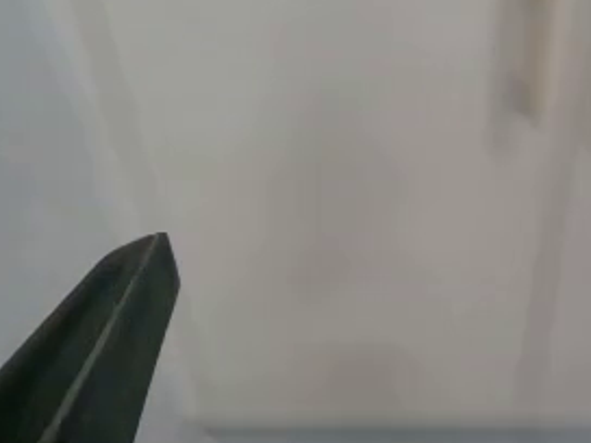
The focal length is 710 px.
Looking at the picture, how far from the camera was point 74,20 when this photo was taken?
0.628 m

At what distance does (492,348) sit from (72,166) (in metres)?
0.482

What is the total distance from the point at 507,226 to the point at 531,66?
0.170 meters

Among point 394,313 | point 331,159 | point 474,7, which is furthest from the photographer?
point 394,313

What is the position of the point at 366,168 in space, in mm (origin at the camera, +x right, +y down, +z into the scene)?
(67, -49, 677)

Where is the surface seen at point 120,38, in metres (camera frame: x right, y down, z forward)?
(-0.143, -0.151, 0.632)

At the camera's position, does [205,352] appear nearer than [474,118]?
No

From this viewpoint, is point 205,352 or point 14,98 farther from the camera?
point 205,352

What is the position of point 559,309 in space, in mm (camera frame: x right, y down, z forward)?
(290, 96, 754)

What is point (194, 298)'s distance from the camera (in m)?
0.804

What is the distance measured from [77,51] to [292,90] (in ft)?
0.595

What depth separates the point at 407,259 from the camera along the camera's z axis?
0.736 meters

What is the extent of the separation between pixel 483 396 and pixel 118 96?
536 millimetres

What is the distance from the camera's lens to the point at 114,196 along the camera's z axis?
0.728 metres

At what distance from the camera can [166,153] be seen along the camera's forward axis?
27.33 inches

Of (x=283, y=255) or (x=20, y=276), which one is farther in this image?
(x=283, y=255)

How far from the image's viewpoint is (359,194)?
27.35 inches

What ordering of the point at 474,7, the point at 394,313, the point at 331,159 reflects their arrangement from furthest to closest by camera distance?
the point at 394,313, the point at 331,159, the point at 474,7

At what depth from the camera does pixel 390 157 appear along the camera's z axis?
0.667 metres

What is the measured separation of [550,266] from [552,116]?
0.176 meters

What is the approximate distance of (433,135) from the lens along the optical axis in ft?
2.124

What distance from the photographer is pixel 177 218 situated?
73.9cm

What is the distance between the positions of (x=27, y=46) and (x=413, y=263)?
15.74 inches
